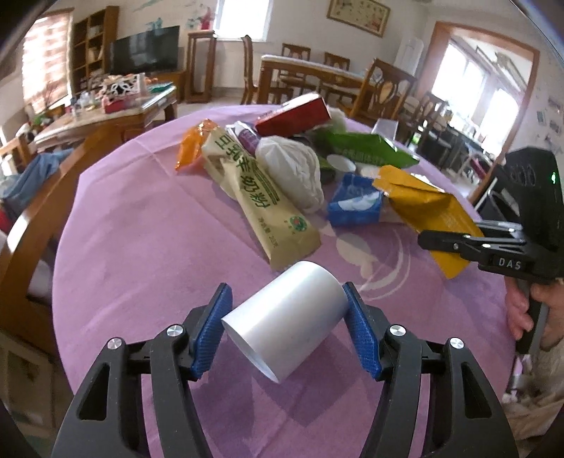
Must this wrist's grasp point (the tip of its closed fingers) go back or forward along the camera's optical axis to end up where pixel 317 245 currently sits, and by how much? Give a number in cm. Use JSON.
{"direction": "forward", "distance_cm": 5.7}

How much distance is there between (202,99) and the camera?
8.064 ft

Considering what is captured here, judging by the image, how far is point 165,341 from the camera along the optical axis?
65 mm

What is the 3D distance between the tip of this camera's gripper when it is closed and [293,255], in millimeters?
48

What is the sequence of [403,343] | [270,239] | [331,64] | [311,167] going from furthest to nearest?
[331,64] → [311,167] → [270,239] → [403,343]

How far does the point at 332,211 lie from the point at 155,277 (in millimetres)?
161

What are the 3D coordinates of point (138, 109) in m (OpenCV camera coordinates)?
(-1.031, -0.913, 1.108)

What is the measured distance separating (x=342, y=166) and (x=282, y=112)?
0.10 meters

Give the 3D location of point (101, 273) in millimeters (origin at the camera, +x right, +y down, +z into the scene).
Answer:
(-145, 30, 128)

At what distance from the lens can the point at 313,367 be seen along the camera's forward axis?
0.12 metres

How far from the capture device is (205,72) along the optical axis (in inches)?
91.06

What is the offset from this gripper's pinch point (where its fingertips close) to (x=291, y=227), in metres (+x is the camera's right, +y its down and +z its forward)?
(0.008, -0.042, 0.047)

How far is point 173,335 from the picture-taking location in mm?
68

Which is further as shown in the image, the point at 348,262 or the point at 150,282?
the point at 348,262

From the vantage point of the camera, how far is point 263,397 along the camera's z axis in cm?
10.3

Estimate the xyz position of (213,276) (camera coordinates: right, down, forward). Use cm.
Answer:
(-5.0, 2.9, 15.1)

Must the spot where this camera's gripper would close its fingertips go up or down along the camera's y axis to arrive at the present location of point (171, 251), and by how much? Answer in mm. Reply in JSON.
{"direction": "up", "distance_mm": 23}

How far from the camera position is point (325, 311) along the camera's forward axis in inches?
3.76

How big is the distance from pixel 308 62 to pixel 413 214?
2331mm

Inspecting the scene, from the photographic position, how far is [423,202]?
7.08 inches

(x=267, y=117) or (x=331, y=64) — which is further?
(x=331, y=64)

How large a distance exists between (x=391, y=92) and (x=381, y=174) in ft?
5.87

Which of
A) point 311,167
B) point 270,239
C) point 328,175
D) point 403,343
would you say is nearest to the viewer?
point 403,343

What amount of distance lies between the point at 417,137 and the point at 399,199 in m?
3.37

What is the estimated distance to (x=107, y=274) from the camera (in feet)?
0.42
